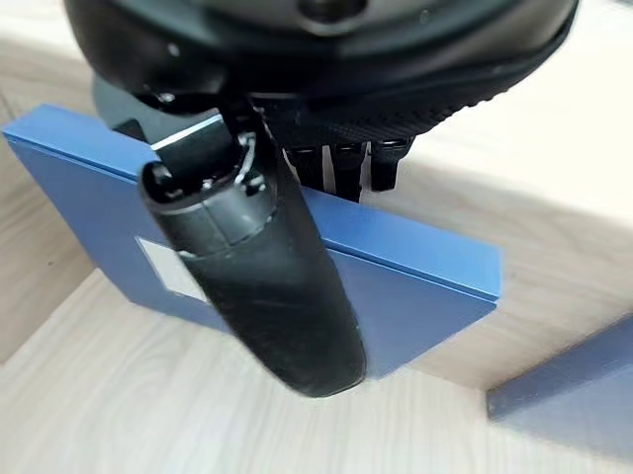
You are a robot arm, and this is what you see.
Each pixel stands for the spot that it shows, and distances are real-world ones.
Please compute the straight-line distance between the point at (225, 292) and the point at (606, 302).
22 cm.

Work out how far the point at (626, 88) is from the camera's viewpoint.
12 cm.

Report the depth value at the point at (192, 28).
4 cm.

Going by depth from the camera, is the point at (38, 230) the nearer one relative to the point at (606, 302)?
Nope.

